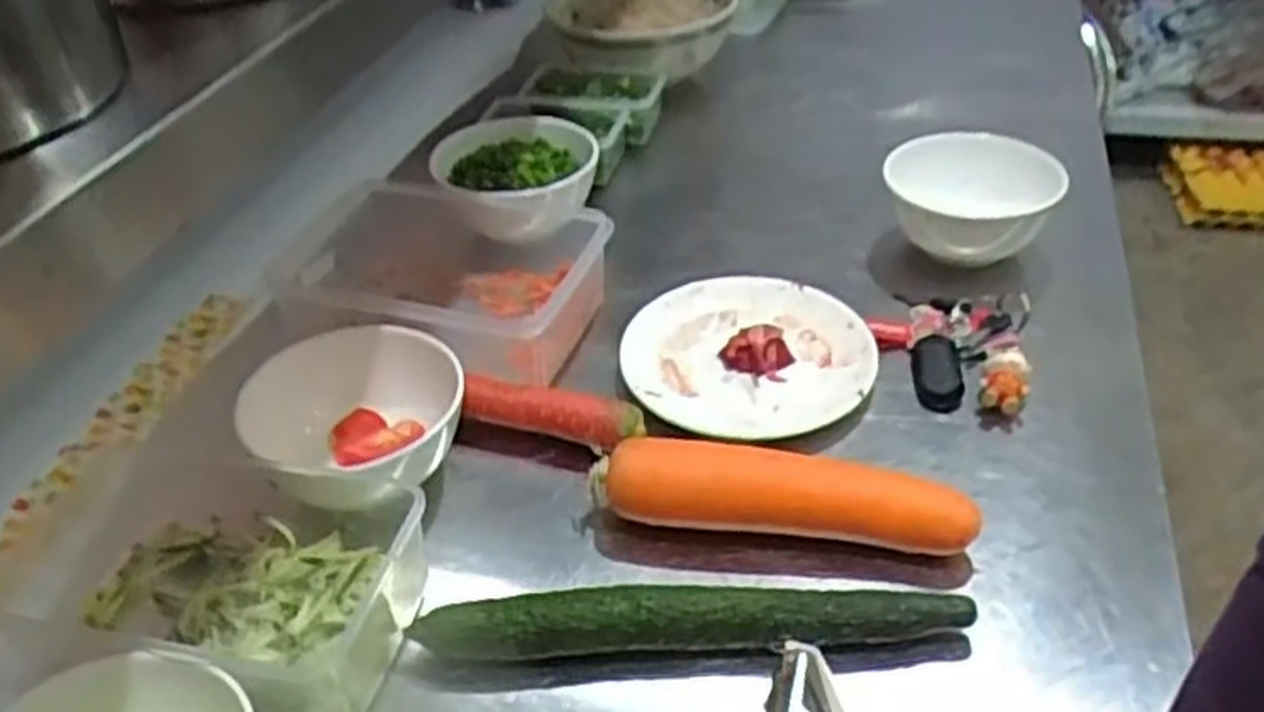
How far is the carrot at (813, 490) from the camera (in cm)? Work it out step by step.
Opposite edges: (601, 475), (981, 514)
True span: about 22.1 cm
Span in pixels = sqrt((981 - 601)^2 + (514 - 475)^2) = 382 px
Focal length: about 1030 px
Distance from the camera = focal length * true span / span in pixels = 1030 * 22.1 / 382 = 59.6 cm
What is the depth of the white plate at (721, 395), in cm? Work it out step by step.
Opposite edges: (618, 358), (879, 358)
True span: about 18.1 cm
Span in pixels = 879 - 618 = 261 px
Distance from the camera = focal length * true span / span in pixels = 1030 * 18.1 / 261 = 71.4 cm
